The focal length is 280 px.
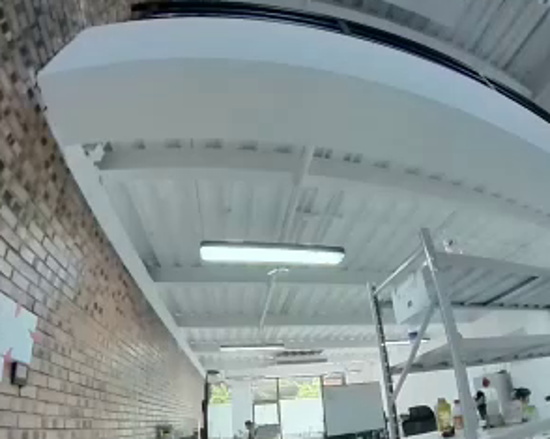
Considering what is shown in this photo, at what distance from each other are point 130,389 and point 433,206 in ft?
10.039

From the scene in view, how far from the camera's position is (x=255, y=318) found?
4258 mm

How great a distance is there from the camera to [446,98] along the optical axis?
133.3cm

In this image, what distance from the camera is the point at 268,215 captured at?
2.533 m

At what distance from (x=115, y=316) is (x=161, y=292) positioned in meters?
1.724

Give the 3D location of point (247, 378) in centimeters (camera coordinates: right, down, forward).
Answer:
(-49.6, 257.5, 416.3)

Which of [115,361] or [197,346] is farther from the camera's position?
[197,346]

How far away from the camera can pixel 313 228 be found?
2697 mm

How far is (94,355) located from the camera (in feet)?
4.774

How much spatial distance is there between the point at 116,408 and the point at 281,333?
3449 millimetres

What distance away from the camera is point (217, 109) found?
53.27 inches

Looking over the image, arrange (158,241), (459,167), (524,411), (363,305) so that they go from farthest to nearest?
1. (363,305)
2. (158,241)
3. (459,167)
4. (524,411)

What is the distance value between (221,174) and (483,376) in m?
4.949

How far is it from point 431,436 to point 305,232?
2.036 m

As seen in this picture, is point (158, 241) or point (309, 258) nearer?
point (309, 258)

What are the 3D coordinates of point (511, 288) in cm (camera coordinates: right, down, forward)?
(155.8, 33.5, 149.8)

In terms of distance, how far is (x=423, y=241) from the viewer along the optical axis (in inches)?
48.29

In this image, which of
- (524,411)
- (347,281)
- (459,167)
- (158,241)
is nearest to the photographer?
(524,411)

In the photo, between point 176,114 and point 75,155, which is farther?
point 75,155

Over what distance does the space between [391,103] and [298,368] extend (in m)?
4.275

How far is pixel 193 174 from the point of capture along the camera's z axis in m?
1.898

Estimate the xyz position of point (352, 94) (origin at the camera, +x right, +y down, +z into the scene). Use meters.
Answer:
(0.338, -0.589, 1.327)

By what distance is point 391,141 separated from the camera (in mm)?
1521
